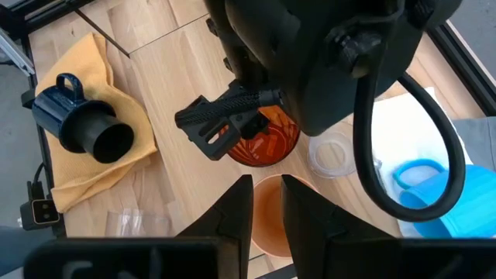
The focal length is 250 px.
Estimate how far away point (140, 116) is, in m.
0.454
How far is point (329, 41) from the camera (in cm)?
8.6
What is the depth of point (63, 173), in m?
0.459
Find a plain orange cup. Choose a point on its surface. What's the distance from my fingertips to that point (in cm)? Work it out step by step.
Where the fingertips would meet: pixel (270, 183), depth ≈ 10.9 cm
Plain orange cup: pixel (271, 213), depth ≈ 24.1 cm
Forward = object depth − fingertip depth = 24.1 − 10.9 = 13.2 cm
Right of the fingertips ≈ 1.4 cm
Down from the fingertips ≈ 5.1 cm
Distance = √(forward² + right² + down²) = √(13.2² + 1.4² + 5.1²) = 14.2 cm
